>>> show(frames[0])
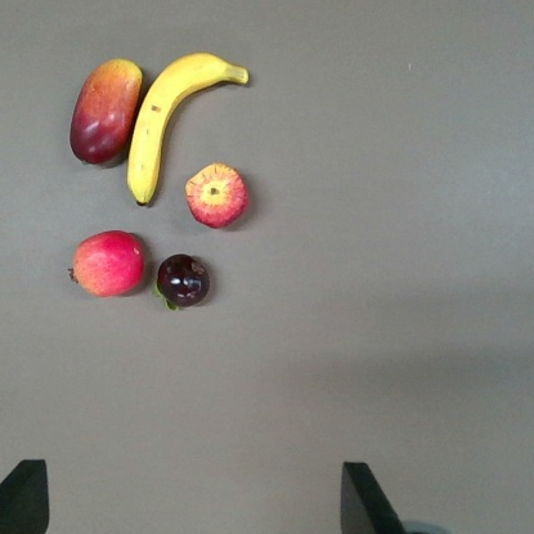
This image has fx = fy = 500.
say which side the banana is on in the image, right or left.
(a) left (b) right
a
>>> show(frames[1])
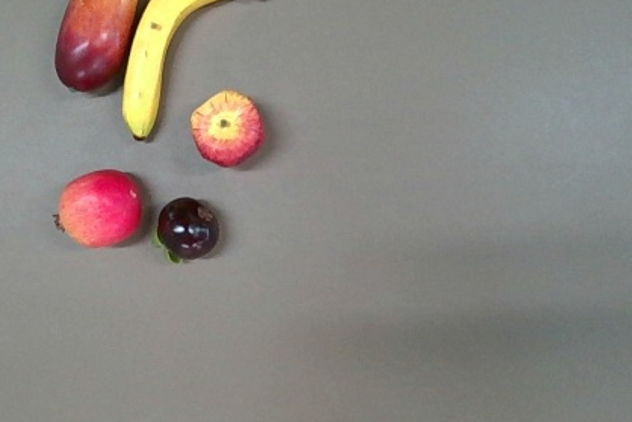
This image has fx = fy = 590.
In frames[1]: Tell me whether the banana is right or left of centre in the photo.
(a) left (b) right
a
